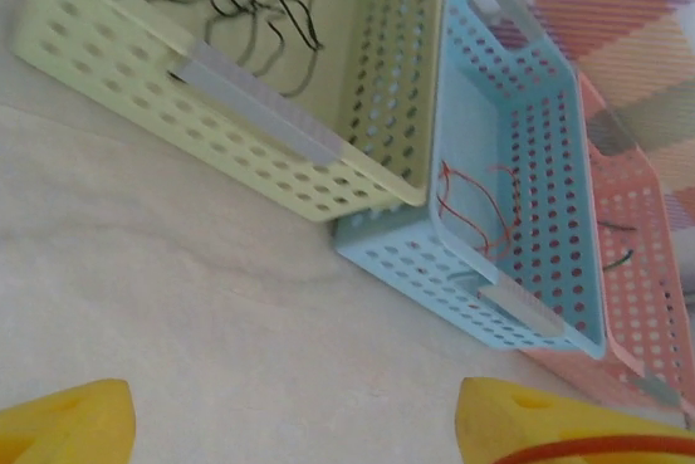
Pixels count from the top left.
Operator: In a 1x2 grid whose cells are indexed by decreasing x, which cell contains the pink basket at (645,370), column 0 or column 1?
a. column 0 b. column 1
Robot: a.
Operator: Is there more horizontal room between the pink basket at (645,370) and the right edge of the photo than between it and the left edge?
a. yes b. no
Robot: b.
